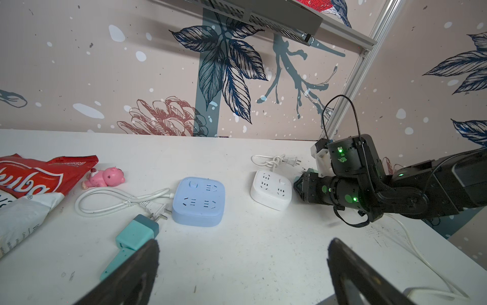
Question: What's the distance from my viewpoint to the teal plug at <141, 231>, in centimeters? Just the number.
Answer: 26.3

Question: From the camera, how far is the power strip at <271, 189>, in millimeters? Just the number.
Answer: 414

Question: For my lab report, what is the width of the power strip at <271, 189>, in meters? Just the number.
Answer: 0.098

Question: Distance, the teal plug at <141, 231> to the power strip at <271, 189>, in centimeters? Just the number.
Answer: 27.3

